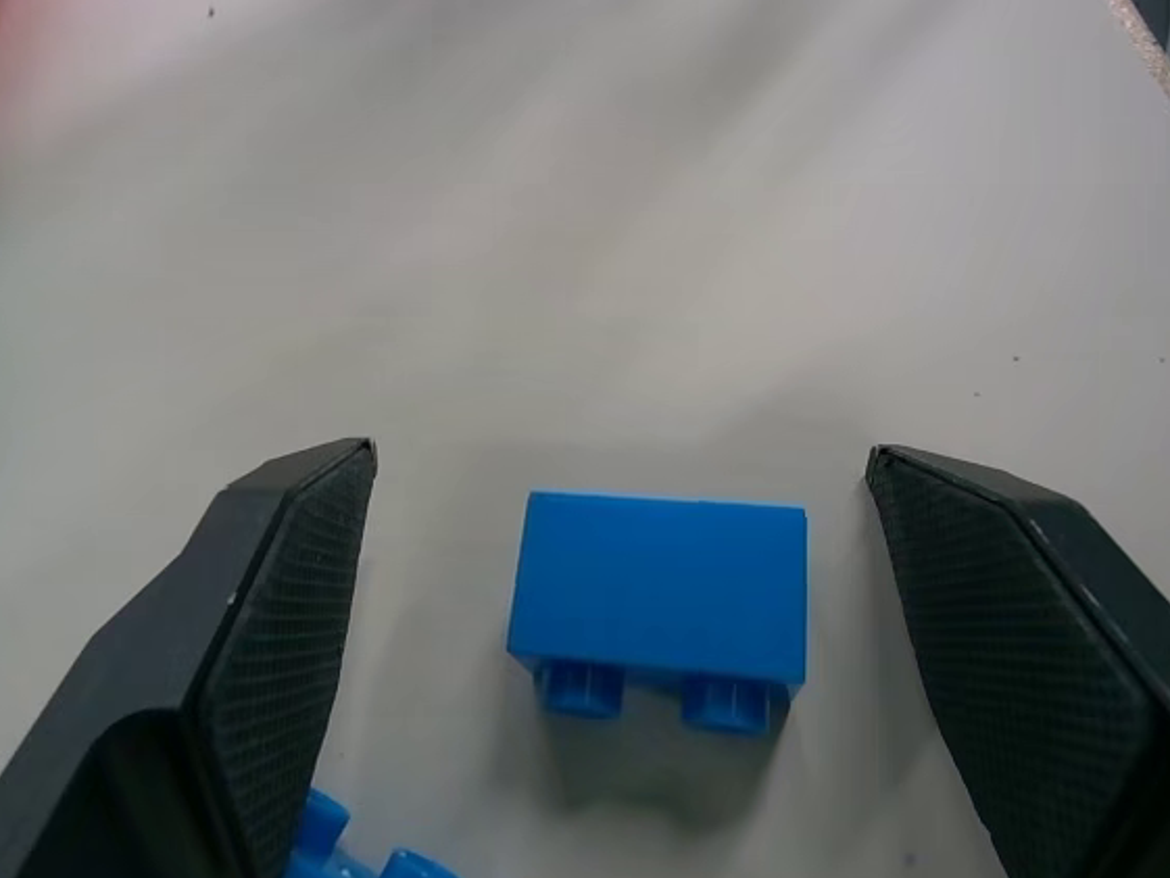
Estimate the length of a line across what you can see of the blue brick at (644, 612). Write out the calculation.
Real span ≈ 3.0 cm
Edges: (511, 605), (807, 622)
Span in the image = √((807 − 511)² + (622 − 605)²) = 296 px
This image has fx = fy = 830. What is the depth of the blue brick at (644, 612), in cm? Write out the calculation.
Distance from the camera = focal length × real span ÷ span in the image = 830 × 3.0 ÷ 296 = 8.4 cm
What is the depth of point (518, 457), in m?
0.113
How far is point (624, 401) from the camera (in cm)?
11.5
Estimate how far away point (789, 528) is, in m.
0.085
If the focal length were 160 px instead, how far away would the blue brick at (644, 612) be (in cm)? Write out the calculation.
Distance from the camera = focal length × real span ÷ span in the image = 160 × 3.0 ÷ 296 = 1.6 cm
